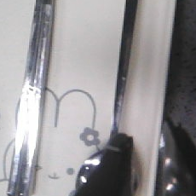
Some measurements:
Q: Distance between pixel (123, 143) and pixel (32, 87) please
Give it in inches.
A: 6 in
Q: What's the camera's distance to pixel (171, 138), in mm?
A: 115 mm
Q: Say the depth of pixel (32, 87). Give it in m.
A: 0.26 m
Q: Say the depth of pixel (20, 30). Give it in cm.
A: 25 cm
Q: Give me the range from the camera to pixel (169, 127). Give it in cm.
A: 24 cm
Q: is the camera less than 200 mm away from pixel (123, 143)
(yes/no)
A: yes
